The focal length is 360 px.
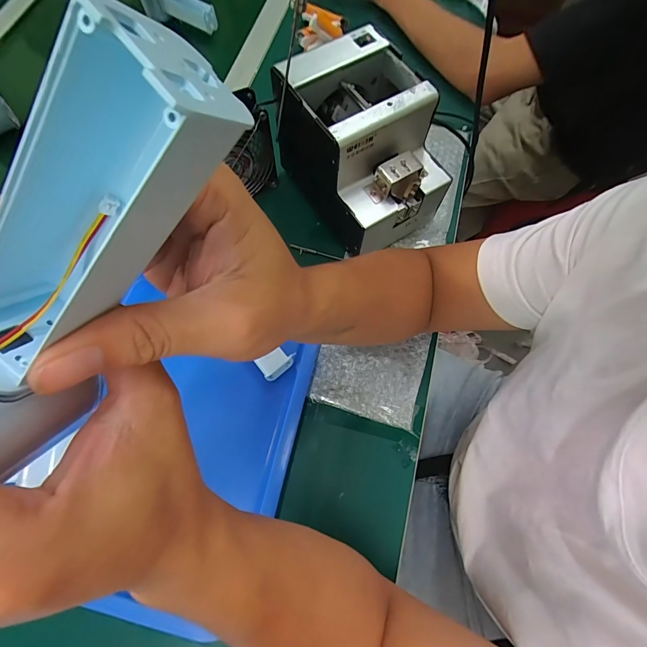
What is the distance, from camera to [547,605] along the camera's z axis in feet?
0.77

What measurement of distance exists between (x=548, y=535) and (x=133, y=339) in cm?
29.5

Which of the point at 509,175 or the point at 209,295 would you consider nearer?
the point at 209,295

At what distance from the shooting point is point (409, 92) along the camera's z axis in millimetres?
349

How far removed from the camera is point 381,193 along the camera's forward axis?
387mm

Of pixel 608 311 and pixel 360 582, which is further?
pixel 360 582

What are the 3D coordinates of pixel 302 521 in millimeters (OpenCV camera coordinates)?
(-21, 192, 350)

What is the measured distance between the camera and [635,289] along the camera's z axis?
0.21m

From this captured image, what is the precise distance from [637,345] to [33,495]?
0.967ft

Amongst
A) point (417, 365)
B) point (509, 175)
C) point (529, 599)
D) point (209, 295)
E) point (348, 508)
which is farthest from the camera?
point (509, 175)

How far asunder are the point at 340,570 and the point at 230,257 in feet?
0.76

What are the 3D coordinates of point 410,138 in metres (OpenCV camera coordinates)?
(0.093, -0.199, 0.387)

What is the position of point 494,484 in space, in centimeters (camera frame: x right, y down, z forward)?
(16.6, 15.6, 35.0)

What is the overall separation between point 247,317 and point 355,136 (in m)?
0.28

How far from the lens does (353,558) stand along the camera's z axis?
0.28m

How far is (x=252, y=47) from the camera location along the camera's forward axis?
533 mm

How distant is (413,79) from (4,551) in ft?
1.48

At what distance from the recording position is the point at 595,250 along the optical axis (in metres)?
0.24

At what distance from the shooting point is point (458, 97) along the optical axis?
1.815 ft

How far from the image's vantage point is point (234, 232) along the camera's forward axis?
5.39 inches

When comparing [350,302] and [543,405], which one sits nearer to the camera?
[350,302]

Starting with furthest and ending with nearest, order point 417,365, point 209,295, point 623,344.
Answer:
point 417,365
point 623,344
point 209,295

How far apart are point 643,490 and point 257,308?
8.64 inches
